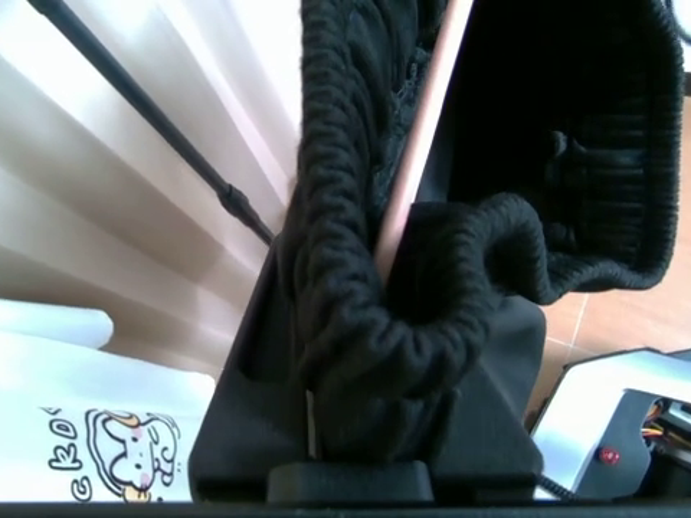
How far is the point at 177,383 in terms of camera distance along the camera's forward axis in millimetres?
902

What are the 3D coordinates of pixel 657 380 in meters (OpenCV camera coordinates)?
(0.594, 0.234, 0.963)

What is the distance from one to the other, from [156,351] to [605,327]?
3.596 ft

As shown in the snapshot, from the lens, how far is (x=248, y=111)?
1025 millimetres

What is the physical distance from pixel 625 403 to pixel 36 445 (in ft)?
3.317

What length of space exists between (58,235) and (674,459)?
3.855 ft

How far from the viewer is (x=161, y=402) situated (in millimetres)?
800

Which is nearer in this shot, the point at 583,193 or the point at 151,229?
the point at 583,193

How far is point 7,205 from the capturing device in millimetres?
609

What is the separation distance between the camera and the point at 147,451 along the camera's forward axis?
2.123 ft

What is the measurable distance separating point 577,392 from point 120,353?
910mm

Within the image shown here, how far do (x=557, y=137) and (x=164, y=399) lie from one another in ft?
2.636

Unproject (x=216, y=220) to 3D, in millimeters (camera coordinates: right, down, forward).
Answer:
(-300, -89, 1072)

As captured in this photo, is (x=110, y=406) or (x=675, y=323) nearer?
(x=110, y=406)

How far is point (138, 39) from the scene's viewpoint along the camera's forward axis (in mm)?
719

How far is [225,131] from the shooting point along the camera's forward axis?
0.984 m

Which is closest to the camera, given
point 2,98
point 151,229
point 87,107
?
point 2,98

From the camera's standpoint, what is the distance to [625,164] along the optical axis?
18.4 centimetres

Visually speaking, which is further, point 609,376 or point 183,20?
point 609,376

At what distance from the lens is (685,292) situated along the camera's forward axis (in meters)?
1.245

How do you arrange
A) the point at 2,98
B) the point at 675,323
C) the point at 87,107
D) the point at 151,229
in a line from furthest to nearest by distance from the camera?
1. the point at 675,323
2. the point at 151,229
3. the point at 87,107
4. the point at 2,98

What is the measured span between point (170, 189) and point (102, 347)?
1.058ft

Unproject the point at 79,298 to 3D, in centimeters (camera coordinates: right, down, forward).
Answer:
(-44.1, 6.5, 74.4)
